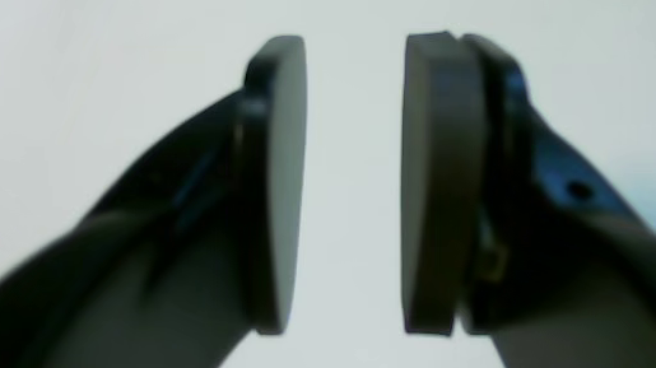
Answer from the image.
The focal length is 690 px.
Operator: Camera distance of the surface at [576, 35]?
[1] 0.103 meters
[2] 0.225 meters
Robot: [2]
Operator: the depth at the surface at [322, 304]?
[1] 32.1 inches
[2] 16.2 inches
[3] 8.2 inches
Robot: [3]
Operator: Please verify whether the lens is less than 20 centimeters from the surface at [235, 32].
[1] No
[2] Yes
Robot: [1]
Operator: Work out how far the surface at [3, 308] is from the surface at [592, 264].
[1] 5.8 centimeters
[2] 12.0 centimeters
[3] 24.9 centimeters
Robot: [1]
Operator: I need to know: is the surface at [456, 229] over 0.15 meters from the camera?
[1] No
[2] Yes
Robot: [1]
